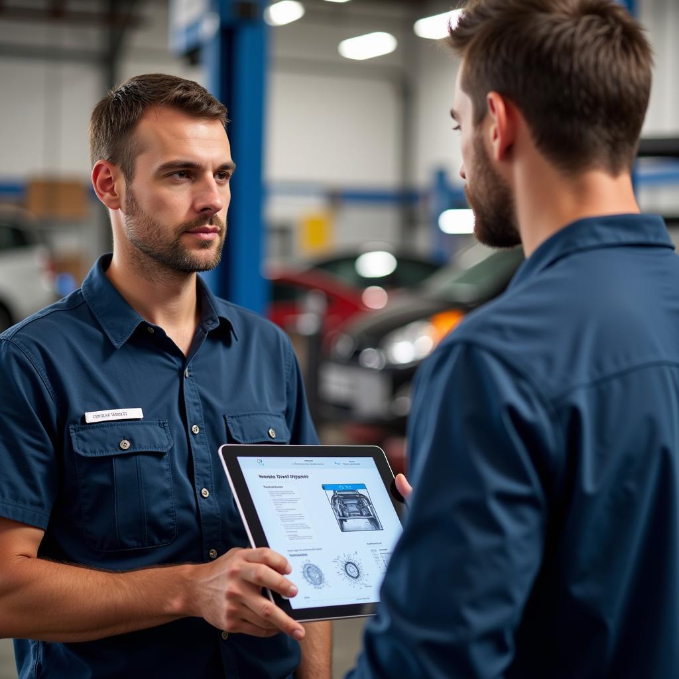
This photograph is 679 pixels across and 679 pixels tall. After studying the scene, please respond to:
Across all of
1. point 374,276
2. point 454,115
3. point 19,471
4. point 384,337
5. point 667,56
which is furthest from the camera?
point 667,56

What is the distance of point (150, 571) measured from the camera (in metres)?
1.54

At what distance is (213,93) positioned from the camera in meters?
3.78

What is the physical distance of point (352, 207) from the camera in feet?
60.0

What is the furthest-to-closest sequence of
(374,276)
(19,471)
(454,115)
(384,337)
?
(374,276) → (384,337) → (19,471) → (454,115)

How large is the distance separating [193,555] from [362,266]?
9.76 metres

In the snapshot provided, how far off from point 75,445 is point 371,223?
17.1m

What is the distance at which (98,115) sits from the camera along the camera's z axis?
1.79 m

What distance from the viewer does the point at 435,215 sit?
1523 cm

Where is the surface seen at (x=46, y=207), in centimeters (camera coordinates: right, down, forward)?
(-480, -215, 1513)

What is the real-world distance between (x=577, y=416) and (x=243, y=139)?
300 cm

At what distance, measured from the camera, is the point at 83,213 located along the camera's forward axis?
15.2 meters

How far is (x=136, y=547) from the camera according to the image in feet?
5.22

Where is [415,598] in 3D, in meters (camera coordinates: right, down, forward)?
(0.08, 0.27, 0.98)

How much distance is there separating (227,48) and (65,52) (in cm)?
1403

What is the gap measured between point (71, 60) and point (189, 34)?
13.7 meters

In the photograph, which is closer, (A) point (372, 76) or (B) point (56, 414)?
(B) point (56, 414)

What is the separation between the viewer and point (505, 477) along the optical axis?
97 cm

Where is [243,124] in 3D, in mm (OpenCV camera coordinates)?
(-390, -875, 3766)

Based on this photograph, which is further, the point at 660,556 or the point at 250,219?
the point at 250,219

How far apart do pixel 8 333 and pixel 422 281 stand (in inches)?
377

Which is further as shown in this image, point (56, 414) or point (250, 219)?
point (250, 219)

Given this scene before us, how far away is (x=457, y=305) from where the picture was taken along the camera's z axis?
19.6ft
